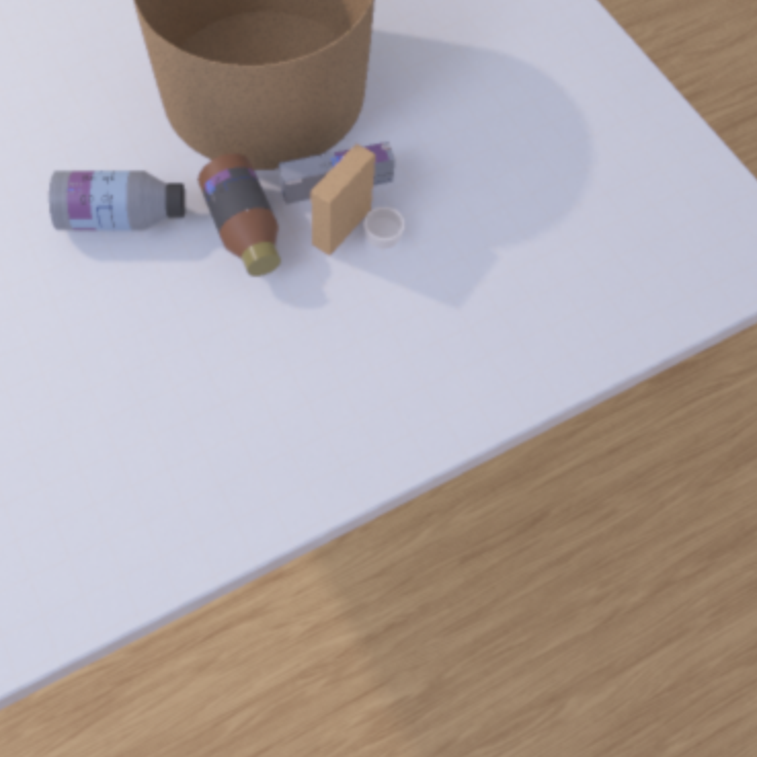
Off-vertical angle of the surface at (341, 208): 1°
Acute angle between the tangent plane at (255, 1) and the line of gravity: 4°
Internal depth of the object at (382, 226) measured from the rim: 1.2 centimeters
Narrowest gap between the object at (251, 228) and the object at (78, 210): 1.2 centimeters
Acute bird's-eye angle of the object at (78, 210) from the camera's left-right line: 2°
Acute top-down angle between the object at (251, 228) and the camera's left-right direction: 67°
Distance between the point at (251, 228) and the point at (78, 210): 14.3 centimeters
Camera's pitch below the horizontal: 66°
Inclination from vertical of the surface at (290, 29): 90°
